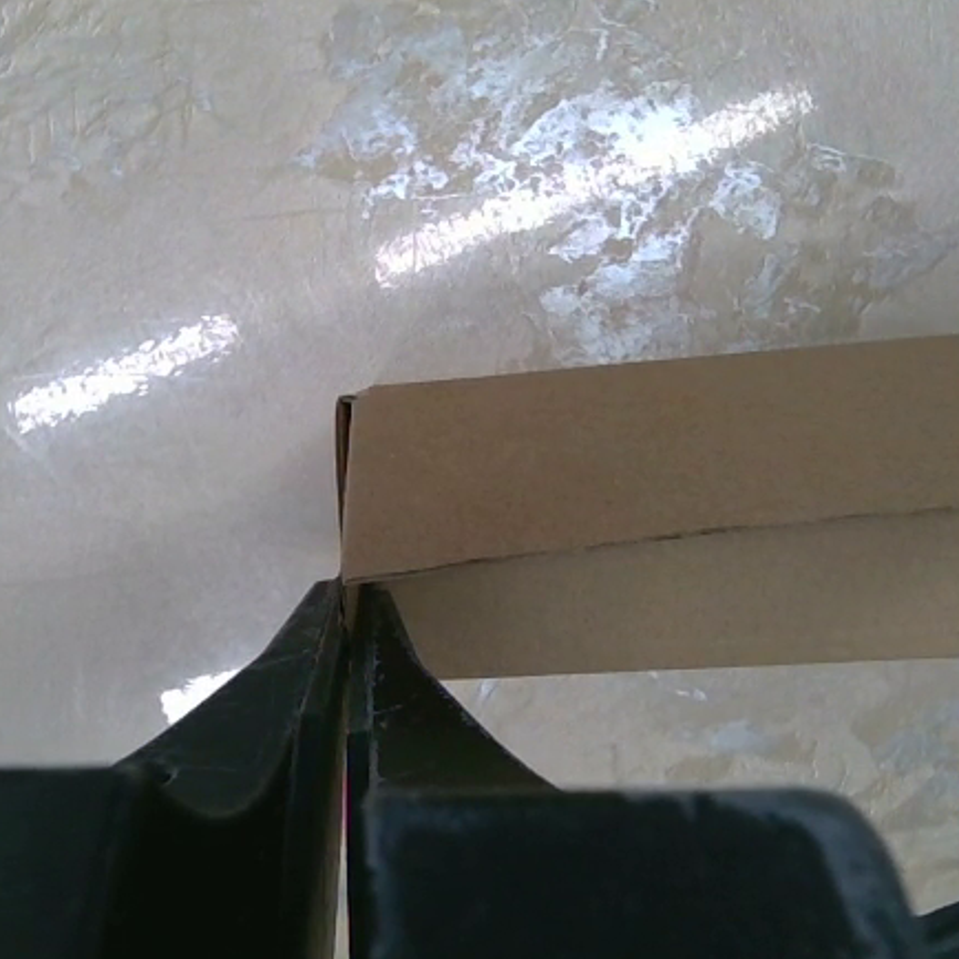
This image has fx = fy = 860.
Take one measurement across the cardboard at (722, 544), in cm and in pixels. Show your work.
Physical size ~ 5.3 cm
Opposite edges: (713, 360), (728, 664)
Apparent size = sqrt((728 - 713)**2 + (664 - 360)**2) = 304 px
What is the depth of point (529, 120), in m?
0.23
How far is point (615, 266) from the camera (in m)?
0.23
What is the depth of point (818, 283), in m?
0.23
